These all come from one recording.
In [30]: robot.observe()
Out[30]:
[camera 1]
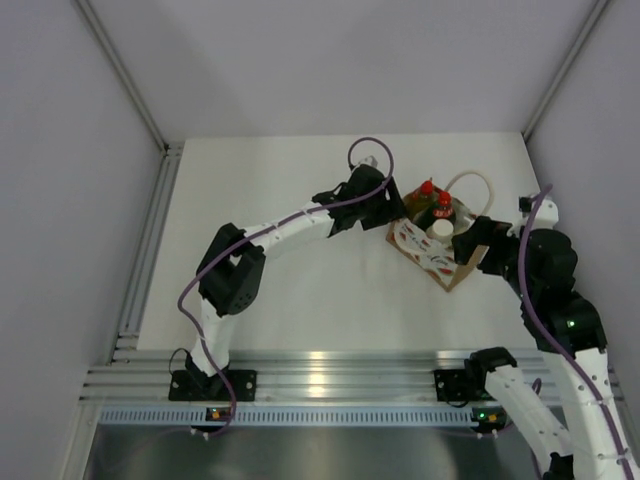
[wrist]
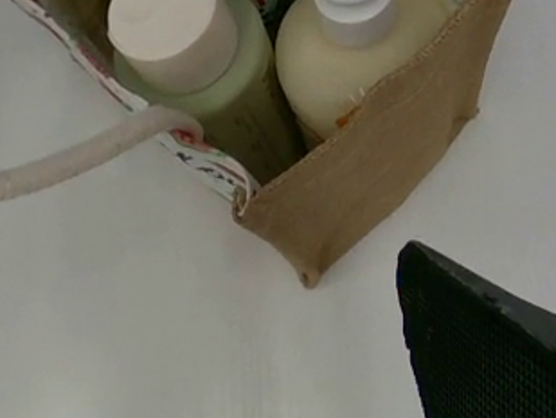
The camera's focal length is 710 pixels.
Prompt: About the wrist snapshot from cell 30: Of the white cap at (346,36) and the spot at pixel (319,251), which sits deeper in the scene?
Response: The spot at pixel (319,251).

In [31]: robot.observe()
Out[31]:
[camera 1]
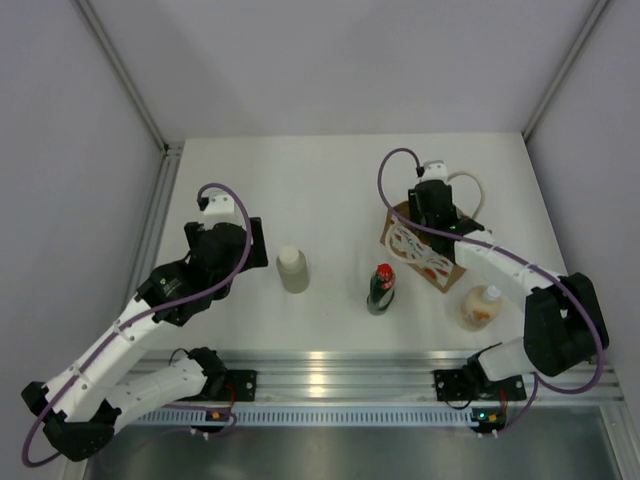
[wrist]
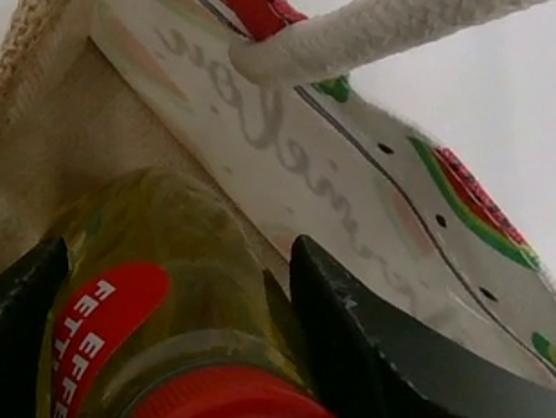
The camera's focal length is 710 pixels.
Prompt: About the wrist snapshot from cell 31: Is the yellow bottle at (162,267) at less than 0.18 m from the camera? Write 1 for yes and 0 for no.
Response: 1

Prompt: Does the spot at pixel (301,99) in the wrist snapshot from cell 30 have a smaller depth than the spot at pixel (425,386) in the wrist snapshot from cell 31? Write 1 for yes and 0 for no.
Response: 0

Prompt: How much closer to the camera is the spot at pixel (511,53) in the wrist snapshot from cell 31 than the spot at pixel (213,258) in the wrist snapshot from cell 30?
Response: 0.096 m.

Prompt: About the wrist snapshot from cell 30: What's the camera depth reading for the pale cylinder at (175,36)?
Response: 0.260 m.

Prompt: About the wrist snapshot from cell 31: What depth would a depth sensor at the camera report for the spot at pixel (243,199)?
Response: 0.257 m.

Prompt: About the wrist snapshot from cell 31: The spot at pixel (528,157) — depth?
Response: 0.315 m.

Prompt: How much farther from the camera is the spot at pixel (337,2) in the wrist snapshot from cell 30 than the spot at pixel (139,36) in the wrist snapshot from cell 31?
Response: 0.046 m.

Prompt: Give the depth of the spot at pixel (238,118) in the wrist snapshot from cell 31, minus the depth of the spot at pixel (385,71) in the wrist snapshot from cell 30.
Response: -0.077 m.

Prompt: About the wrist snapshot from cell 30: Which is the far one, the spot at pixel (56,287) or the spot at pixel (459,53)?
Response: The spot at pixel (56,287).

